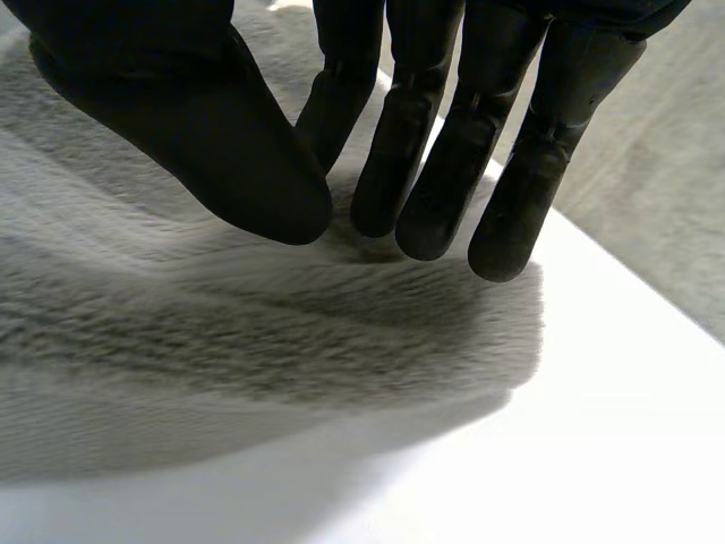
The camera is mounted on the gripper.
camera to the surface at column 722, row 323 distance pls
49.3 centimeters
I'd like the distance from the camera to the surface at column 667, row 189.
51.9 centimeters
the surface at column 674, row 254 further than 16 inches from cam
yes
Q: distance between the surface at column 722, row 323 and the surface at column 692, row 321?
2.6 centimeters
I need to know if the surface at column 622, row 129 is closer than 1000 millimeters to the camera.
yes
